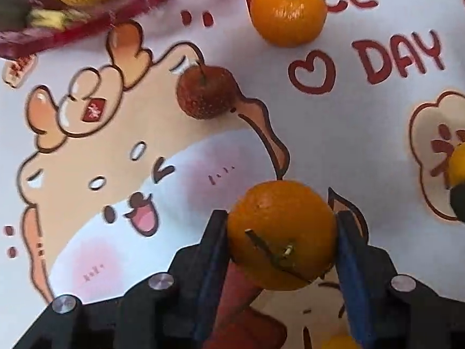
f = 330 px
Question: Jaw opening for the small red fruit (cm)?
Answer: 3.3 cm wide.

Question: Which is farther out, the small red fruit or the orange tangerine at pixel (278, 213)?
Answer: Probably the small red fruit.

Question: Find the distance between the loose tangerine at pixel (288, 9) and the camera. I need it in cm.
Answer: Somewhere near 17.3 cm.

